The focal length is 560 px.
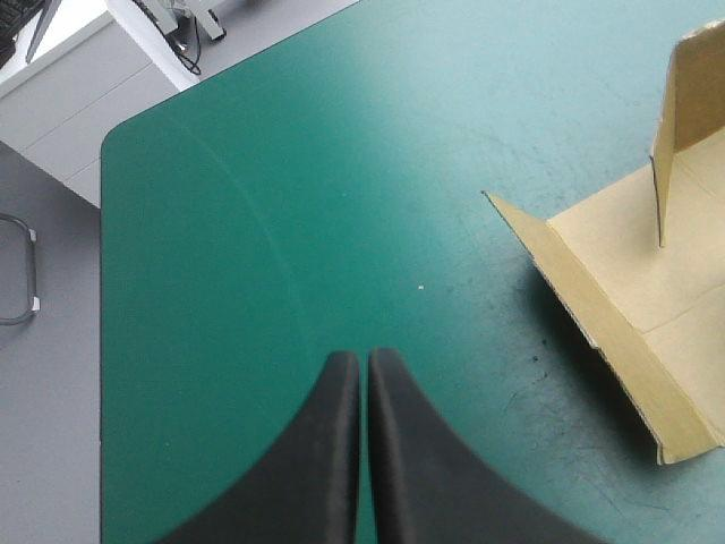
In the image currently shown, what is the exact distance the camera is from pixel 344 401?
0.09 meters

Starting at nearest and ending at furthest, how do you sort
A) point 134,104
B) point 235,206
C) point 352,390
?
point 352,390
point 235,206
point 134,104

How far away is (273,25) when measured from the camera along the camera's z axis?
56.35 inches

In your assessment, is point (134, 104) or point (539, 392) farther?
point (134, 104)

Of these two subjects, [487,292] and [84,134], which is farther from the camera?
[84,134]

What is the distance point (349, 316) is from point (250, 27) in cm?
127.4

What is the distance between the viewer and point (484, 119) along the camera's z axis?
0.41 meters

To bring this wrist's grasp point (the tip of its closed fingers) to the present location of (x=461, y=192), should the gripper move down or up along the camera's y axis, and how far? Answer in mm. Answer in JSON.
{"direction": "up", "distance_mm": 68}

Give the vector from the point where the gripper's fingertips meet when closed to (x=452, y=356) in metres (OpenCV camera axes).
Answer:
(0.056, 0.037, 0.222)

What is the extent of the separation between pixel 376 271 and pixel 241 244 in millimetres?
113

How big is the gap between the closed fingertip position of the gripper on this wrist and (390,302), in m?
0.25

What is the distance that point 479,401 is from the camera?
327mm

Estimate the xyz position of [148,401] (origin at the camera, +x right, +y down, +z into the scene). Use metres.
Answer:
(-0.146, 0.111, 0.395)

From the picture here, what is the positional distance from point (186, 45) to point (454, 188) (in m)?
1.34

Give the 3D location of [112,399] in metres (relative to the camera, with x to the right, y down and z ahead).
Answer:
(-0.175, 0.112, 0.405)

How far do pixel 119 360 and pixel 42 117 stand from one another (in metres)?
0.80

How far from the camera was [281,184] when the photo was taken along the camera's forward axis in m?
0.44

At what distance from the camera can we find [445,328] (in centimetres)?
35.1

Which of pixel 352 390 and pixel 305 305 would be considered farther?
pixel 305 305

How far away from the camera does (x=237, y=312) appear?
1.323ft

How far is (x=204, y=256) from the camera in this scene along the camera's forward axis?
17.14 inches

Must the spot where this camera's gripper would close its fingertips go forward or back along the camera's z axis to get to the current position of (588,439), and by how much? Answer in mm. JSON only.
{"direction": "forward", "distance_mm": 185}

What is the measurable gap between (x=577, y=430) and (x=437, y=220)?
0.508 feet

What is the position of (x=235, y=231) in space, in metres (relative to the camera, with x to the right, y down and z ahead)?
(-0.095, -0.009, 0.436)

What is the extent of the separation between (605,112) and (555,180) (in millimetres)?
61

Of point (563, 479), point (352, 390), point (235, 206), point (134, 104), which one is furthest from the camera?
point (134, 104)

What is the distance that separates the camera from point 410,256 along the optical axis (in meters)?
0.38
